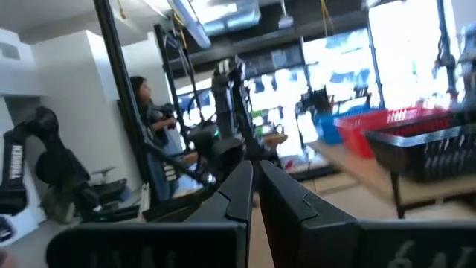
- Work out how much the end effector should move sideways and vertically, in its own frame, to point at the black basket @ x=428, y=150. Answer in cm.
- Right by 19.0 cm and down by 4.8 cm.
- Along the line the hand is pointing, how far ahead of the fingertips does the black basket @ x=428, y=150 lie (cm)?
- 13.5 cm.
